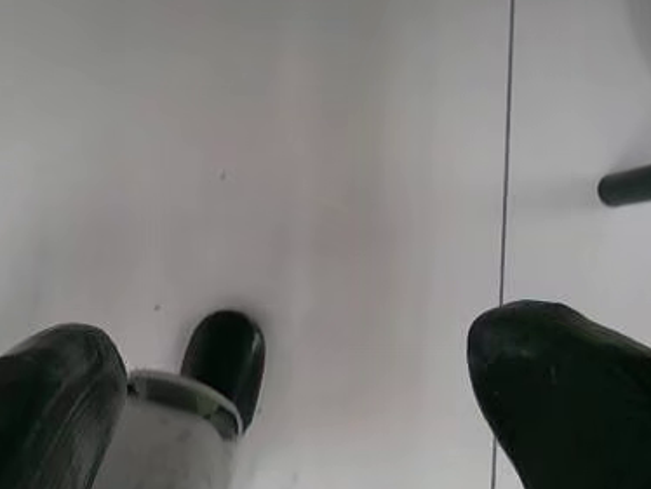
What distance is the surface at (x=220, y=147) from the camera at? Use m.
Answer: The depth is 0.627 m.
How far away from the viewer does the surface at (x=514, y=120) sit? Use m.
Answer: Estimated at 0.671 m.
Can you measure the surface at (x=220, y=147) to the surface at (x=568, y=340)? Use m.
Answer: 0.564 m
